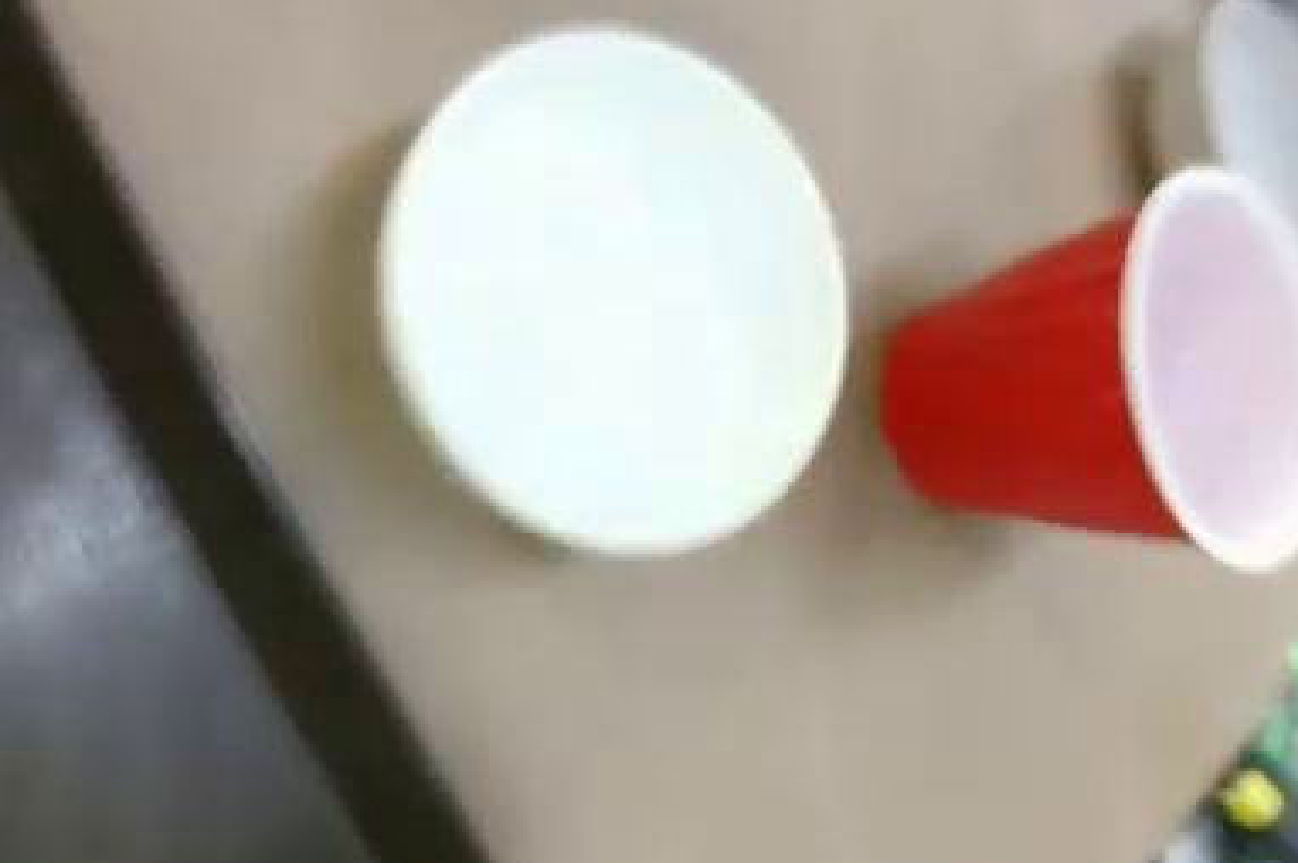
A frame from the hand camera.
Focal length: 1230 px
Could the gripper sweep through the whole left half of the photo and hit the cup?

no

Looking at a transparency of this image from the side where it reads correctly, is the cup to the right or left?

right

